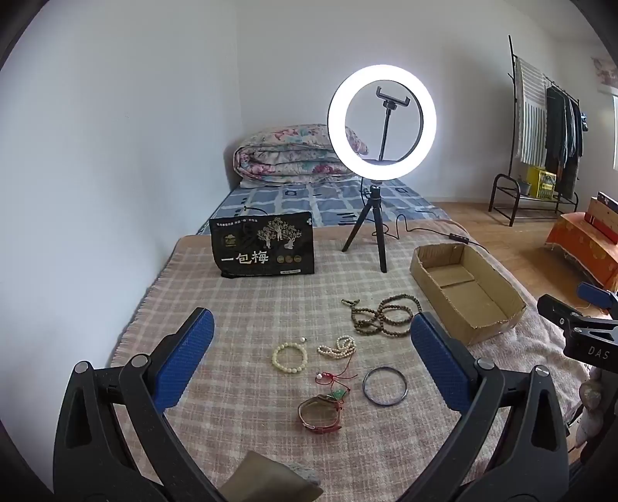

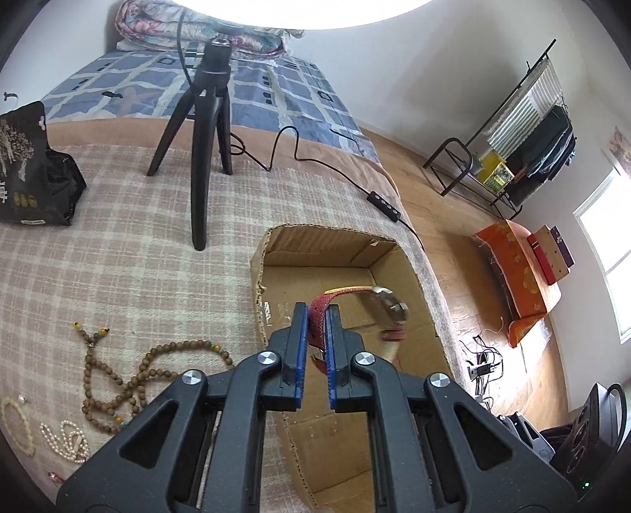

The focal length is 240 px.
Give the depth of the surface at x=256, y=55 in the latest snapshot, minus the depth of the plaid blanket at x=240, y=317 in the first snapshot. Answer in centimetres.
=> 26.3
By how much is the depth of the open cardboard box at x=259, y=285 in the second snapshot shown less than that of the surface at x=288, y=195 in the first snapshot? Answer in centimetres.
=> 96.7
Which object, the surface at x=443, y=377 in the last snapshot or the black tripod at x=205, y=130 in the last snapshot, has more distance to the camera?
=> black tripod at x=205, y=130 in the last snapshot
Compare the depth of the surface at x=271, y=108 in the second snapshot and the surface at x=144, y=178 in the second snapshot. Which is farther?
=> surface at x=271, y=108 in the second snapshot
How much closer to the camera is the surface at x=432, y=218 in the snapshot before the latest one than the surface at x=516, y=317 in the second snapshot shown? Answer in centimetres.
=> 25.1
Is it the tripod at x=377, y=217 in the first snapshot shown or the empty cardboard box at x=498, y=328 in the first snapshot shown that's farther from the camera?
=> tripod
